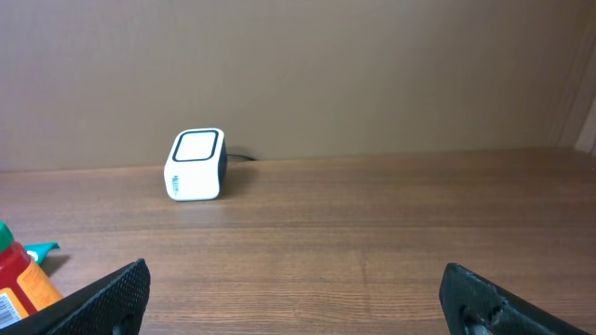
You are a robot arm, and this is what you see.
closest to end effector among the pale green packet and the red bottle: The red bottle
